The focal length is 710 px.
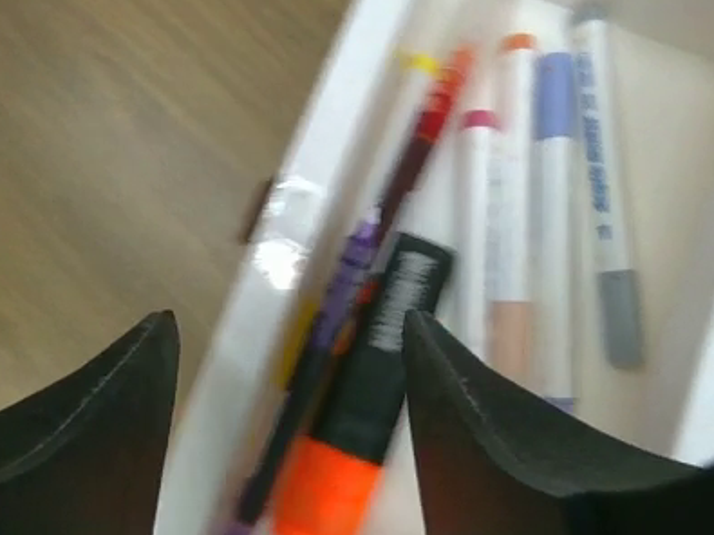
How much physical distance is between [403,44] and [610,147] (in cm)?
7.7

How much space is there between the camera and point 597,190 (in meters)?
0.239

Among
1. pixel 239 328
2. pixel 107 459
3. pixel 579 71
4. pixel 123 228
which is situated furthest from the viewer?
pixel 123 228

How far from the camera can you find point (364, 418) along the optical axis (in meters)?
0.221

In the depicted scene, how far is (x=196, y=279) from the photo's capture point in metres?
0.399

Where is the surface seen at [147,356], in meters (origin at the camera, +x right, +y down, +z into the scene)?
(-0.036, 0.015, 0.121)

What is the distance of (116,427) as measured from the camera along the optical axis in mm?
103

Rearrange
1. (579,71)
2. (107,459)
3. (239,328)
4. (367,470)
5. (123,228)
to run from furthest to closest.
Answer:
(123,228) → (579,71) → (367,470) → (239,328) → (107,459)

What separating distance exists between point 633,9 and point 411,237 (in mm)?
107

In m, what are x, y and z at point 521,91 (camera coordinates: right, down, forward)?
(0.055, -0.059, 0.239)

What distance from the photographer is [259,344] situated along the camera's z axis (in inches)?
6.91

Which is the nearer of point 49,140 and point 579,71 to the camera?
point 579,71

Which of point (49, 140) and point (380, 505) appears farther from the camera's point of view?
point (49, 140)

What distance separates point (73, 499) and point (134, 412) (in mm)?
28

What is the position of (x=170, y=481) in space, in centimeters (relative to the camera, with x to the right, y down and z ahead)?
(-4.5, 5.2, 17.1)

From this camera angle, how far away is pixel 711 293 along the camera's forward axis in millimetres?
164

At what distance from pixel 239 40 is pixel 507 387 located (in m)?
0.356

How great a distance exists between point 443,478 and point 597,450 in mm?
30

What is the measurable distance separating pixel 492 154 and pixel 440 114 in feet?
0.072

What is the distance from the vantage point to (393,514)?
0.232 m

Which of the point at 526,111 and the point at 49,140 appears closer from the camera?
the point at 526,111

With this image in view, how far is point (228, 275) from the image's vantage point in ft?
1.312

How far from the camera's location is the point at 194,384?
394 mm
